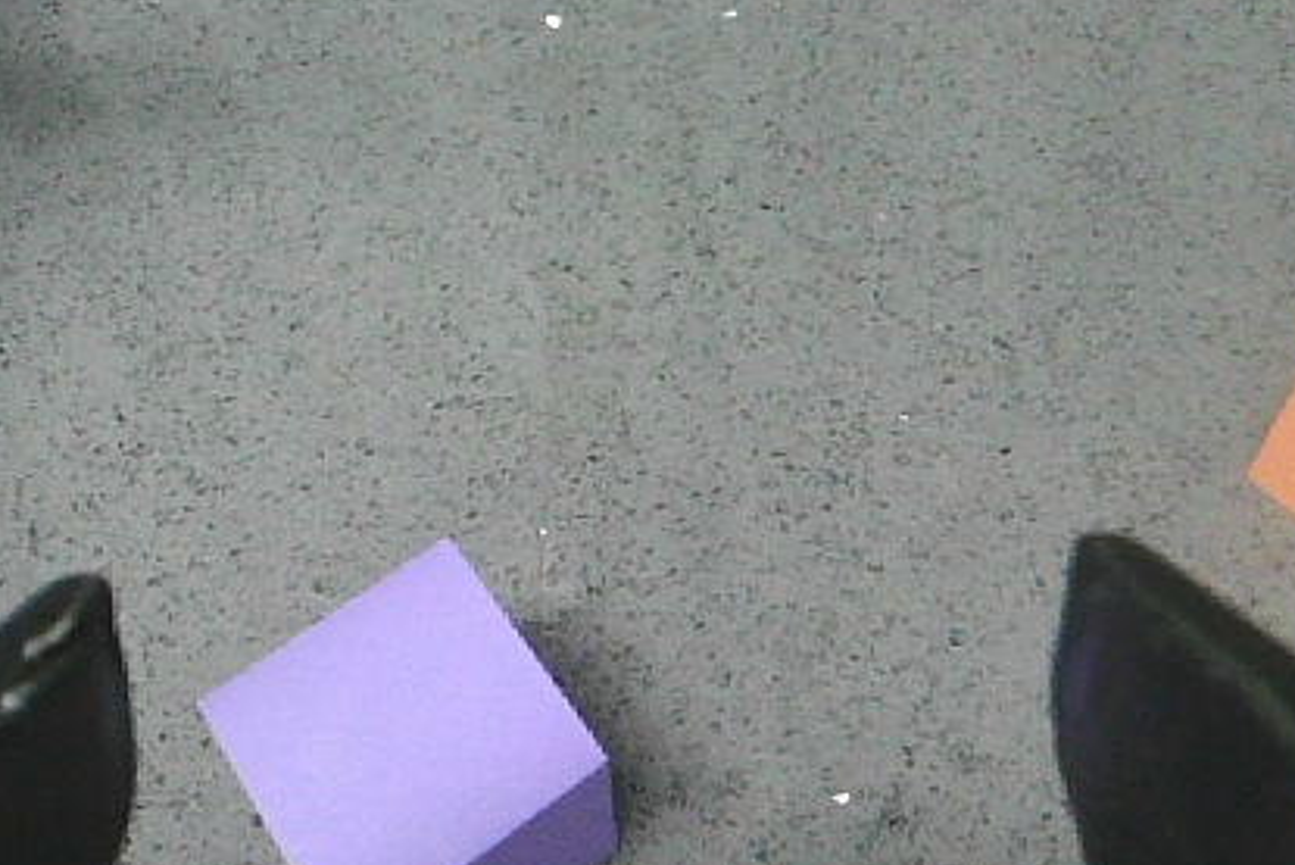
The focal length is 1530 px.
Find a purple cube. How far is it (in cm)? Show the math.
Location: (422, 772)
Edge pixels: (291, 864), (556, 687)
Apparent span = √((556 - 291)² + (864 - 687)²) = 319 px
True span ≈ 5.9 cm
Depth = focal length × true span / apparent span = 1530 × 5.9 / 319 = 28.3 cm
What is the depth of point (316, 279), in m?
0.446
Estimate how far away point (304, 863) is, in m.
0.290
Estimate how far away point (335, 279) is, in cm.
44.6
